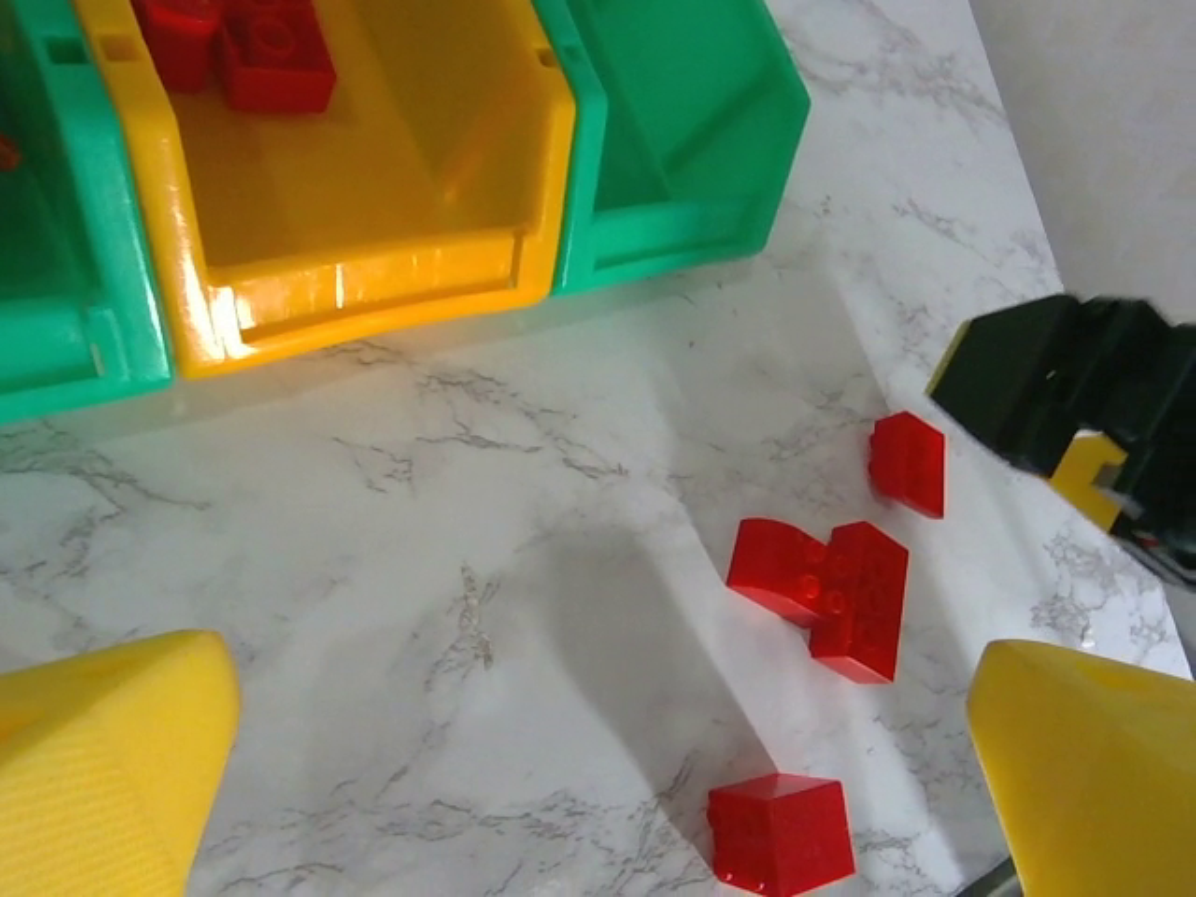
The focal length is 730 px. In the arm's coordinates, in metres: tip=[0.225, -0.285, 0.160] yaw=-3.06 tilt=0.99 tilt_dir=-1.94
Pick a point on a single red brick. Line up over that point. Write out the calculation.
Single red brick: at (782, 832)
Where the gripper would land: (323, 684)
Offset right in the image ≈ 0.149 m
Offset up in the image ≈ -0.045 m
Image right, in the arm's axes = (cos(yaw), sin(yaw)) = (cos(-3.06), sin(-3.06)) = (-0.997, -0.082)
Image up, in the arm's axes = (-sin(yaw), cos(yaw)) = (0.082, -0.997)
Move = offset right × image right + offset up × image up = 0.149 × (-0.997, -0.082) + (-0.045) × (0.082, -0.997) = (-0.152, 0.033) m
Target = tip + move = (0.225, -0.285) + (-0.152, 0.033) = (0.073, -0.252) m
Length of the move = √((-0.152)² + 0.033²) = 0.156 m
Lined up to begin with (within 0.02 m)? 0.156 ≥ 0.02, so no
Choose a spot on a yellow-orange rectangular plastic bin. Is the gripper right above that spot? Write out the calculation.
Yellow-orange rectangular plastic bin: at (354, 298)
Where the gripper would land: (323, 684)
Offset right in the image ≈ -0.013 m (as if seen from straight overhead; perspective puts the point's pixel right of the landing spot)
Offset up in the image ≈ 0.105 m
Image right, in the arm's axes = (cos(yaw), sin(yaw)) = (cos(-3.06), sin(-3.06)) = (-0.997, -0.082)
Image up, in the arm's axes = (-sin(yaw), cos(yaw)) = (0.082, -0.997)
Move = offset right × image right + offset up × image up = -0.013 × (-0.997, -0.082) + 0.105 × (0.082, -0.997) = (0.022, -0.104) m
Target = tip + move = (0.225, -0.285) + (0.022, -0.104) = (0.247, -0.389) m
Length of the move = √(0.022² + (-0.104)²) = 0.106 m
Lined up (within 0.02 m)? 0.106 ≥ 0.02, so no
